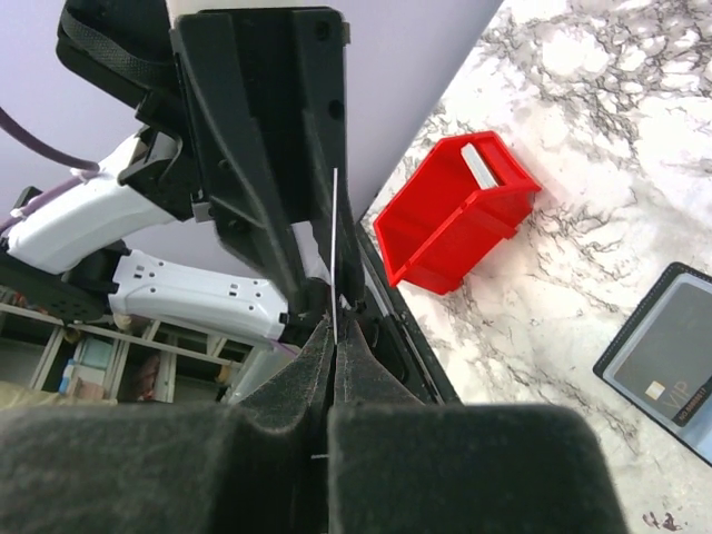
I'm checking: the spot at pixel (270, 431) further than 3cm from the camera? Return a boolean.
True
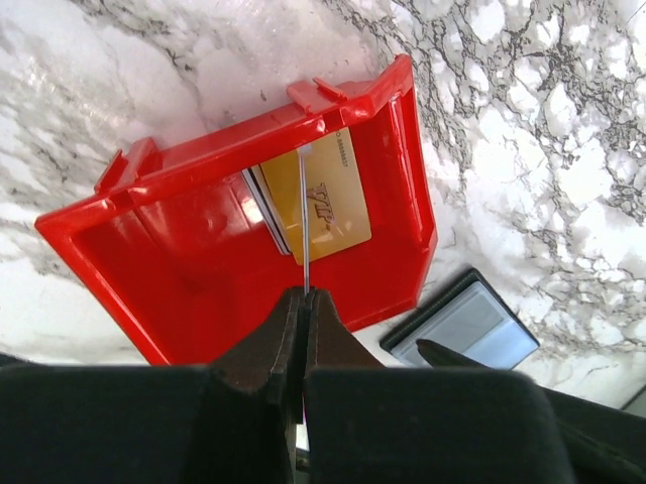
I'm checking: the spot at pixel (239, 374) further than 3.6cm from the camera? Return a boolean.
True
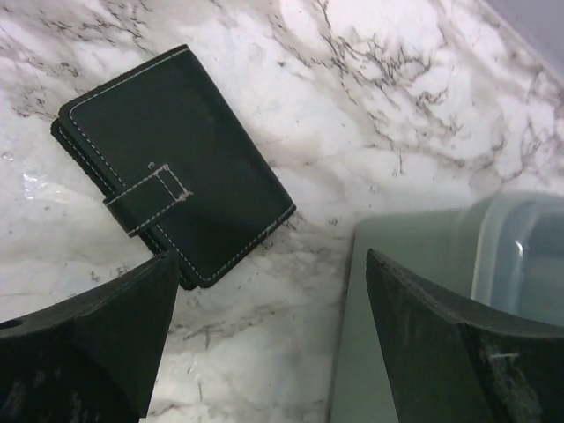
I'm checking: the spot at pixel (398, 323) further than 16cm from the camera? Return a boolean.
False
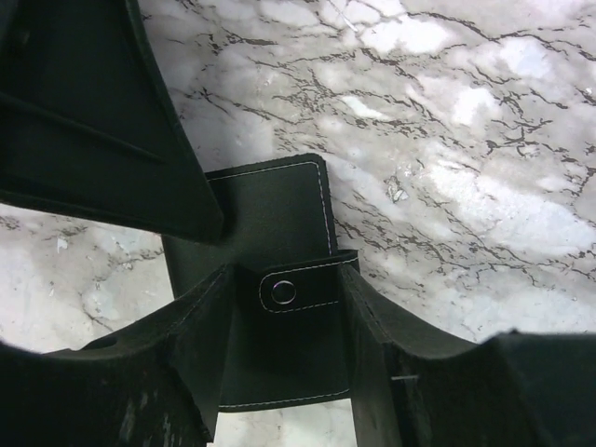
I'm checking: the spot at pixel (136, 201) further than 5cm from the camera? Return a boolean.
True
